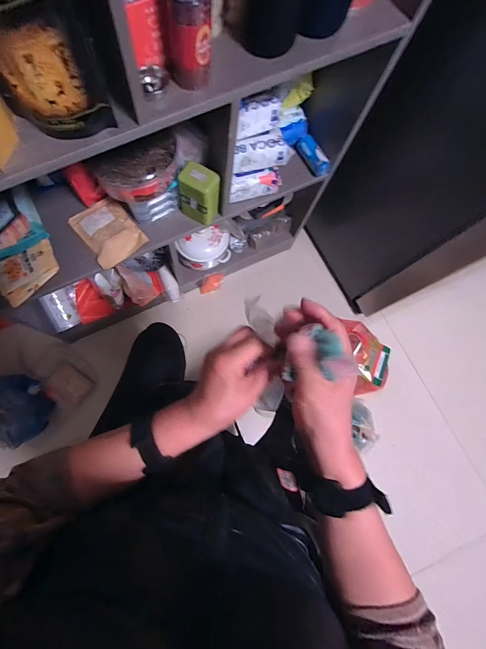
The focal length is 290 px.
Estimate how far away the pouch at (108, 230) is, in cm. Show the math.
Endpoints: (90, 207), (128, 258)
Physical size ≈ 16.5 cm
Size in pixels = √((128 − 90)² + (258 − 207)²) = 64 px
Distance = focal length × physical size ÷ size in pixels = 290 × 16.5 ÷ 64 = 74.8 cm
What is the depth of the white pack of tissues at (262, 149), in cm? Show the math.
Endpoints: (233, 162), (292, 150)
Physical size ≈ 14.3 cm
Size in pixels = √((292 − 233)² + (162 − 150)²) = 60 px
Distance = focal length × physical size ÷ size in pixels = 290 × 14.3 ÷ 60 = 69.1 cm
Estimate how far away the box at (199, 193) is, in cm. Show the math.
Endpoints: (199, 163), (199, 223)
Physical size ≈ 14.6 cm
Size in pixels = 223 − 163 = 60 px
Distance = focal length × physical size ÷ size in pixels = 290 × 14.6 ÷ 60 = 70.6 cm
